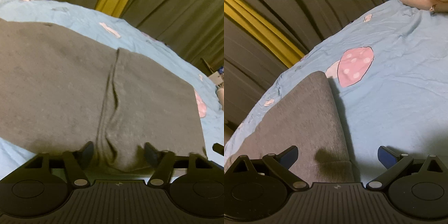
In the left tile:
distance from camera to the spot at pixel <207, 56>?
In camera coordinates, the spot at pixel <207, 56> has a depth of 110.9 cm.
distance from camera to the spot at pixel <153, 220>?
In camera coordinates, the spot at pixel <153, 220> has a depth of 3.5 cm.
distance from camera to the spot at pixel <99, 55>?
In camera coordinates, the spot at pixel <99, 55> has a depth of 21.5 cm.
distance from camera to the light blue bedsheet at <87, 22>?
In camera coordinates, the light blue bedsheet at <87, 22> has a depth of 32.1 cm.
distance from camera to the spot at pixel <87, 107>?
In camera coordinates, the spot at pixel <87, 107> has a depth of 16.7 cm.
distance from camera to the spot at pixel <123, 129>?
In camera coordinates, the spot at pixel <123, 129> has a depth of 17.3 cm.
